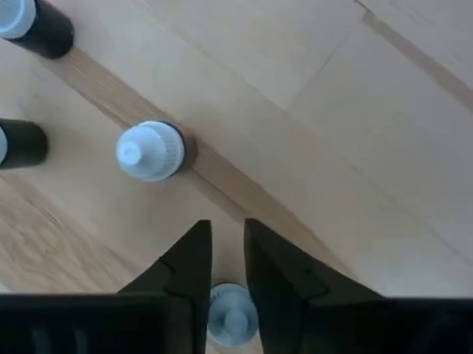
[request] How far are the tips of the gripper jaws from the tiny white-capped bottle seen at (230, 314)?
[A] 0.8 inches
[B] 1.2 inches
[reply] [B] 1.2 inches
